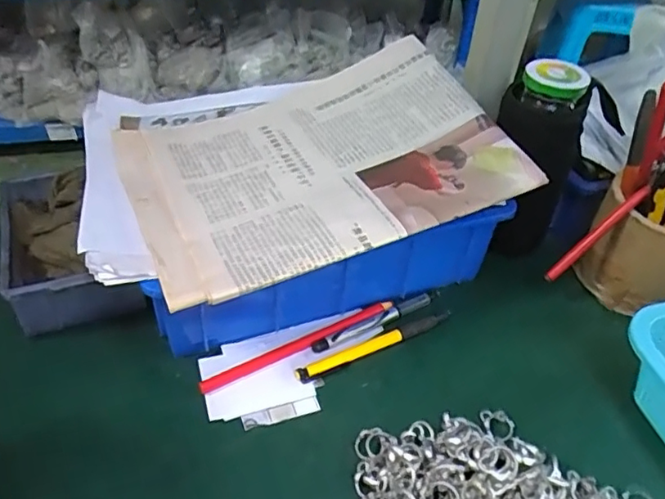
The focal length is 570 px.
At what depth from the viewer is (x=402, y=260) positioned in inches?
17.66

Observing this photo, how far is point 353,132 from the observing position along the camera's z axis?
465 mm

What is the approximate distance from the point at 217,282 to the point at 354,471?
5.92 inches

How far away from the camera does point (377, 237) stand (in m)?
0.38

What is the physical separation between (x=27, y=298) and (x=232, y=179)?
0.560ft

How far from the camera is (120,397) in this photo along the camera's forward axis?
0.42 m

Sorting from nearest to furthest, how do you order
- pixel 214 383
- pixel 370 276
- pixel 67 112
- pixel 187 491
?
pixel 187 491, pixel 214 383, pixel 370 276, pixel 67 112

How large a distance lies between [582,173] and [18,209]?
49.6 centimetres

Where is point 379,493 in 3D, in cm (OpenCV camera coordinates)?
(2.8, 14.8, 34.7)

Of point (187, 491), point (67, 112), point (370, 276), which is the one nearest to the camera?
point (187, 491)

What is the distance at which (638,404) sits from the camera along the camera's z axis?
1.360 feet

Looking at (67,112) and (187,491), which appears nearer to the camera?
(187,491)

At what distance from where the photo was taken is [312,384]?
1.371ft

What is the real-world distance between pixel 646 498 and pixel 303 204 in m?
0.29

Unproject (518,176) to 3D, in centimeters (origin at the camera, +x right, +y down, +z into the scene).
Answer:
(13.2, -5.2, 40.4)

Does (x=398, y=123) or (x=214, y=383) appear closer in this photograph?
(x=214, y=383)

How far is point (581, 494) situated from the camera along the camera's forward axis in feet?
1.15

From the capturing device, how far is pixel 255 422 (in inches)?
15.51

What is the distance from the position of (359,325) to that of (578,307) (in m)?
0.20

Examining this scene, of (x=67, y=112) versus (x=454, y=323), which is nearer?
(x=454, y=323)

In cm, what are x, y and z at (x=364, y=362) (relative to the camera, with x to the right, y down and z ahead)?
(2.4, 8.6, 43.6)

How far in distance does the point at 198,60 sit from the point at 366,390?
6.783 feet

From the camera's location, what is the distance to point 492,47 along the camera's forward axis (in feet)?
1.50
